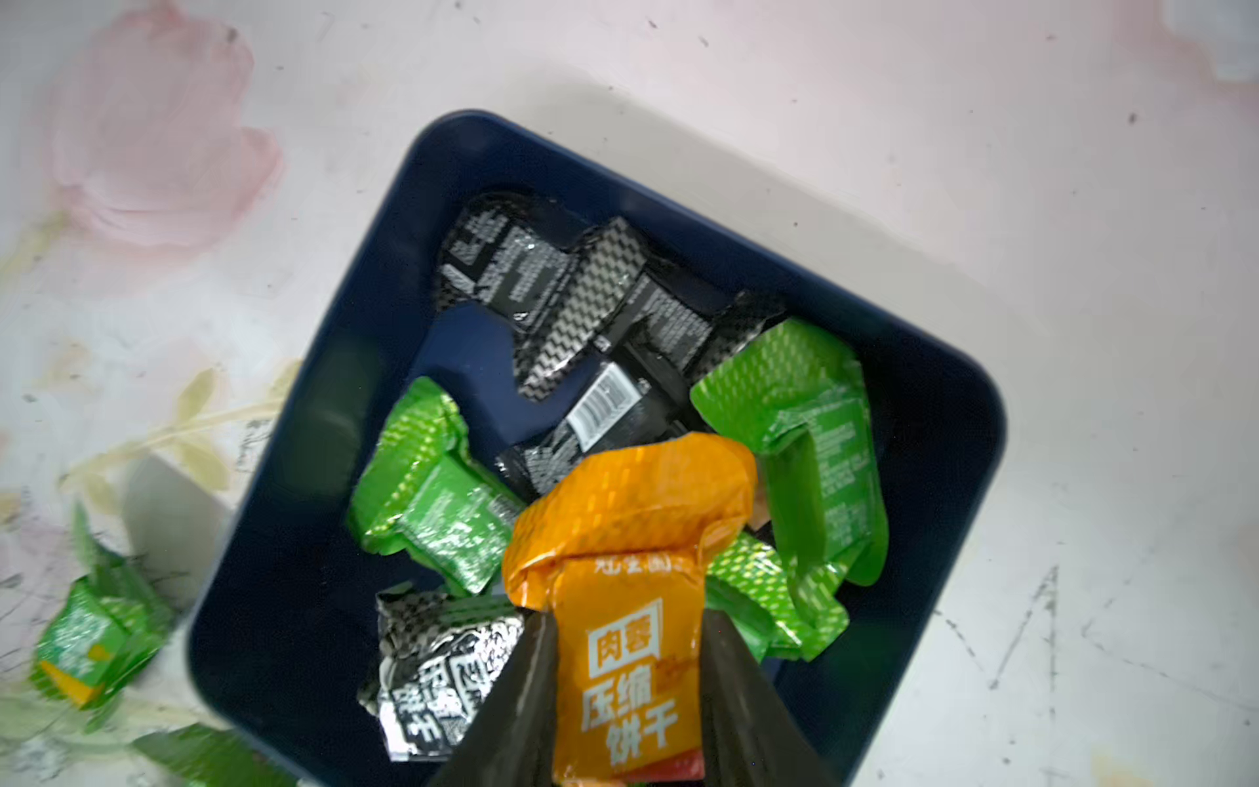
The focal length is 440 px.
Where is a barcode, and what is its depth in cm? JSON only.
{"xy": [605, 403], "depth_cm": 15.2}
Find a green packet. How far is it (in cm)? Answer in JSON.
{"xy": [784, 397], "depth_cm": 13.6}
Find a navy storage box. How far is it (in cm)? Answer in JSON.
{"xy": [282, 643], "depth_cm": 16.3}
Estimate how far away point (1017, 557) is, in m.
0.170
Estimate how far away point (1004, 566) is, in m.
0.171
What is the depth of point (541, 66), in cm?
18.8
